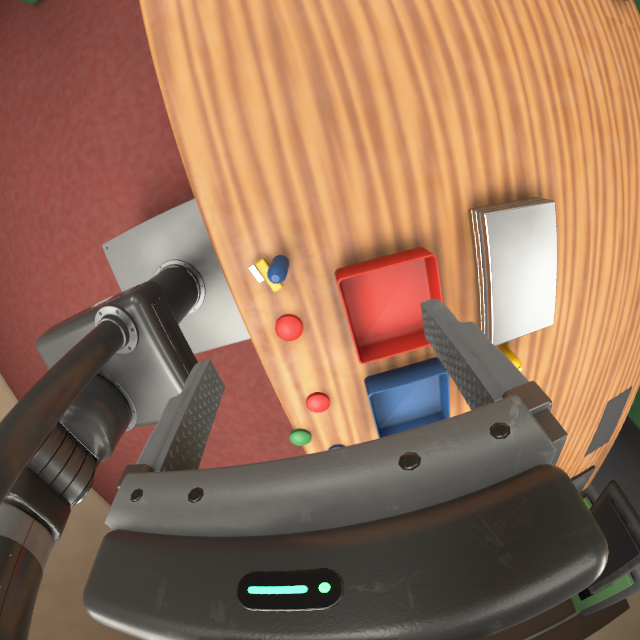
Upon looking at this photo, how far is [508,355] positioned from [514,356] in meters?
0.01

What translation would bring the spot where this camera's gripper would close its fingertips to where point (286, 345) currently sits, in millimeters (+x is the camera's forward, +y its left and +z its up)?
(339, 52, -27)

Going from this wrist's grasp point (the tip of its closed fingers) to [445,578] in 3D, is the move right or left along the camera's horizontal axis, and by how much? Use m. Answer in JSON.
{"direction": "right", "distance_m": 0.021}

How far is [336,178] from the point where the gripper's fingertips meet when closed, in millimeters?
308

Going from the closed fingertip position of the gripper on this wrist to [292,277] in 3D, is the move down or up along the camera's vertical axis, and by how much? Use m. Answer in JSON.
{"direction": "up", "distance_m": 0.076}

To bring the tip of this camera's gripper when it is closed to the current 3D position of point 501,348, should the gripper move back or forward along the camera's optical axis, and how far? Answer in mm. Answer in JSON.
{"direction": "forward", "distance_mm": 345}

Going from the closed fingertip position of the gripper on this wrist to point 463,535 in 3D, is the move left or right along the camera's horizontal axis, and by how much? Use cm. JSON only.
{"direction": "right", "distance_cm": 2.6}

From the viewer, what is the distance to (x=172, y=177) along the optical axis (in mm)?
1044

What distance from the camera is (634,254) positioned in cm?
42.5

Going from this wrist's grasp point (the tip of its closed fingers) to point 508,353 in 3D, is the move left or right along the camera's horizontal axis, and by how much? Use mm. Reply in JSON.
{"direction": "right", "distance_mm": 342}

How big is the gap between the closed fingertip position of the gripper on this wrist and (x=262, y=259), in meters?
0.29

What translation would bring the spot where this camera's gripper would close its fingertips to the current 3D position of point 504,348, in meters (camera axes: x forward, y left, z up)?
(0.340, -0.342, -0.038)

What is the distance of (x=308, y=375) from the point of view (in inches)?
20.46

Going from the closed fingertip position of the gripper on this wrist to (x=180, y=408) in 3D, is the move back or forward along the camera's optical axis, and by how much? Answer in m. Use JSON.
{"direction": "back", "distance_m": 0.034}

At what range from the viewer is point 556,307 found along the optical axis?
0.48 meters

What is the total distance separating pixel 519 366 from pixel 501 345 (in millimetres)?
63

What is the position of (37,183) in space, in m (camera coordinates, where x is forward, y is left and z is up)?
(0.962, 1.422, 0.687)

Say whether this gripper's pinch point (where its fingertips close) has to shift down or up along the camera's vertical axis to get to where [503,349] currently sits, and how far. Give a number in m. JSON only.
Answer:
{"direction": "down", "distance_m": 0.040}

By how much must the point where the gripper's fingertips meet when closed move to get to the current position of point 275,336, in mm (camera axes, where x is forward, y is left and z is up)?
(331, 69, -12)
